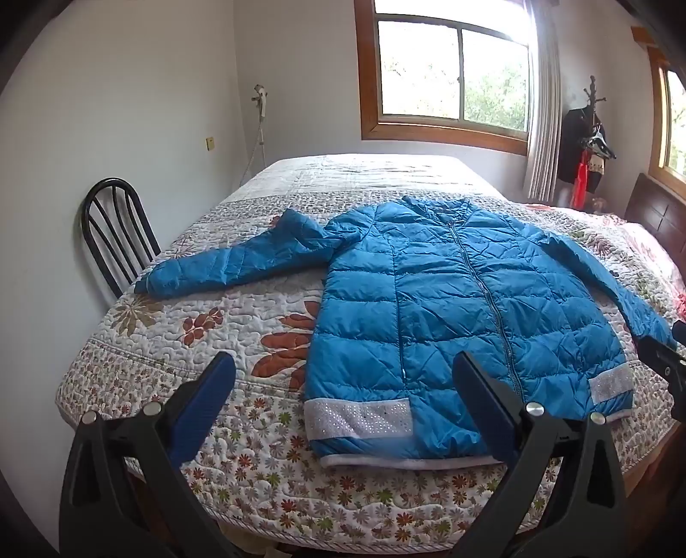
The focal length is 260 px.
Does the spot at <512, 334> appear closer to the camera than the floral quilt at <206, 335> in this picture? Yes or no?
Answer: Yes.
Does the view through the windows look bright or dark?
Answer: Very bright, partly washed out.
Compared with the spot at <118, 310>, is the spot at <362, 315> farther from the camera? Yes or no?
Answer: No.
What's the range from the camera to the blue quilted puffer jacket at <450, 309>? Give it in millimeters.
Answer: 308
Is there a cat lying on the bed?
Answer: No, there is no cat on the bed.
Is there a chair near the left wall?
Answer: Yes, a black one.
